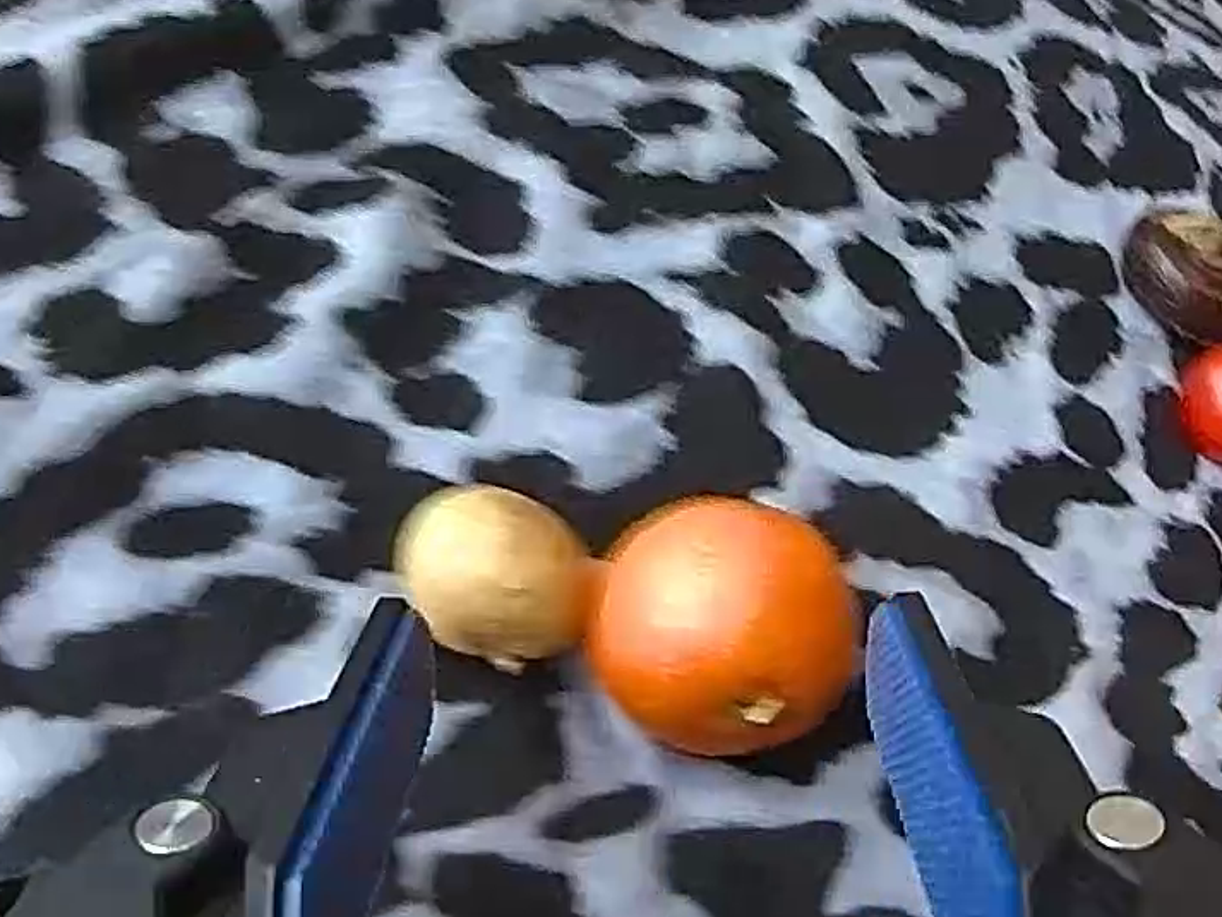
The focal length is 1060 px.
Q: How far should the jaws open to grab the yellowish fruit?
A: 3.1 cm
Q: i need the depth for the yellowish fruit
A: 14.8 cm
